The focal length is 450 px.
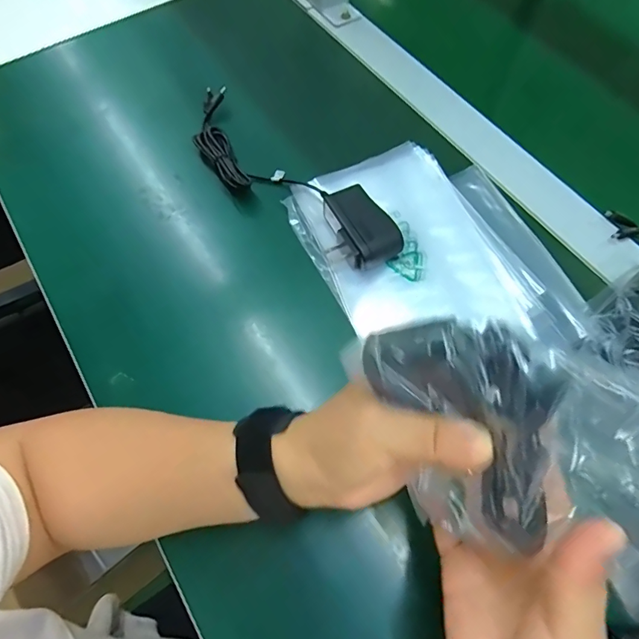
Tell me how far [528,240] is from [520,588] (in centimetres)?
29.2

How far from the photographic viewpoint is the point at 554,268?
1.262ft

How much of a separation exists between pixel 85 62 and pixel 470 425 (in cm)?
57.8

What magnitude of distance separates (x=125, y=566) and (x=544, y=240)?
664 millimetres

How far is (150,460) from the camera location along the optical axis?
28.0 centimetres

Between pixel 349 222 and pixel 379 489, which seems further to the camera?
pixel 349 222

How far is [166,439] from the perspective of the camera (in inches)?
11.09

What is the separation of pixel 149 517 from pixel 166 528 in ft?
0.04

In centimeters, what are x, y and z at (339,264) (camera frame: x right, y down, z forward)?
(1.7, -4.7, 38.3)

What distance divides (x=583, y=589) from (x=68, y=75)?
2.109ft

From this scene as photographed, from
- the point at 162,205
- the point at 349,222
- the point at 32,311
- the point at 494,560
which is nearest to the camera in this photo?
the point at 494,560

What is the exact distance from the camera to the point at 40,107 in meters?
0.52

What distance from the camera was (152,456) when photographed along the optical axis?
280 mm

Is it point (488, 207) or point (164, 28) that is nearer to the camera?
point (488, 207)

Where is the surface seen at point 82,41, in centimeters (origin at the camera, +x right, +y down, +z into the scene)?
(-28.0, -32.9, 53.0)

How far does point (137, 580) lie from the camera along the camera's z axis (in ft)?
1.97

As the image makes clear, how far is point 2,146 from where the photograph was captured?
50.8 cm

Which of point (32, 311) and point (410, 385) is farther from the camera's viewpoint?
point (32, 311)

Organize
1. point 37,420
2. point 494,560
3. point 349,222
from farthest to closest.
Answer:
point 349,222 > point 37,420 > point 494,560

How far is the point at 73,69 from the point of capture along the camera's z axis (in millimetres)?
511

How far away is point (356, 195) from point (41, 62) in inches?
16.41

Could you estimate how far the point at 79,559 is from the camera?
0.67 m

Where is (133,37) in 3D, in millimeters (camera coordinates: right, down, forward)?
(-221, -336, 533)
